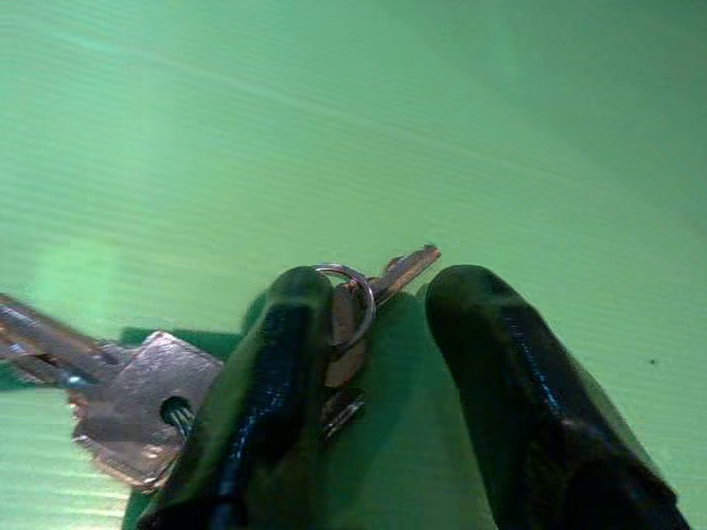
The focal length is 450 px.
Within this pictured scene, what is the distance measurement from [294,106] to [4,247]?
0.283 ft

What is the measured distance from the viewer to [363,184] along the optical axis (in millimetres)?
134

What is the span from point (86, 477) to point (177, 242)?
0.05 metres

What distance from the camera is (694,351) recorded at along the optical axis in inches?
5.51

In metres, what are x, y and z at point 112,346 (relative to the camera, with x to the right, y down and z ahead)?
(-0.051, 0.019, 0.095)

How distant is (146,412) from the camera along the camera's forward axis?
8.8 centimetres

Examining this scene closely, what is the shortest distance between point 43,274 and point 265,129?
0.07 m

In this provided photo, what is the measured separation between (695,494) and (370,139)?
0.445ft

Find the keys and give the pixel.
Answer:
(166,388)

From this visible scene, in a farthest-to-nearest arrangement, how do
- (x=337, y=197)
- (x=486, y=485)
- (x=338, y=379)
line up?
1. (x=337, y=197)
2. (x=338, y=379)
3. (x=486, y=485)

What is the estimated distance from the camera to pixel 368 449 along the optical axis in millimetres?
98

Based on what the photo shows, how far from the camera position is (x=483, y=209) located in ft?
0.47

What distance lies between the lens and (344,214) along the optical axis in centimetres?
12.7

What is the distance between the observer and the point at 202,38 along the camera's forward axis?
144mm

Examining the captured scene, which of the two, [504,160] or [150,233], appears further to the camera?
[504,160]

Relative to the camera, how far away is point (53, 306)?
9.7 centimetres

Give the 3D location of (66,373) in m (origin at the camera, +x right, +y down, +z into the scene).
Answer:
(-0.059, 0.024, 0.091)

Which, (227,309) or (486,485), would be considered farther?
(227,309)
